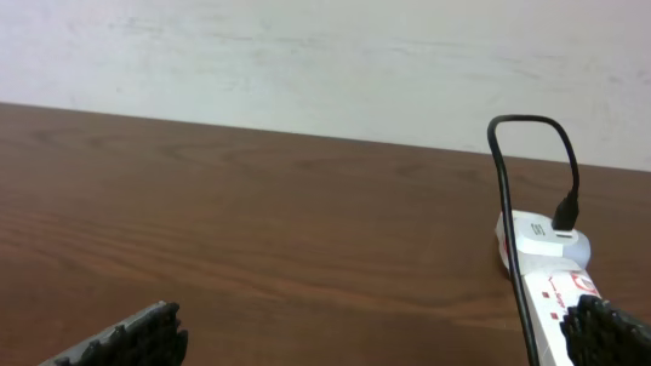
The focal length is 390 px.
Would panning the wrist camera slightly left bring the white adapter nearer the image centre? no
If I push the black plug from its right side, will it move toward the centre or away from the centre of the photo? toward the centre
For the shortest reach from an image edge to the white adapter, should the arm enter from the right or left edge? right
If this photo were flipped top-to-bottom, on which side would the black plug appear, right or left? right
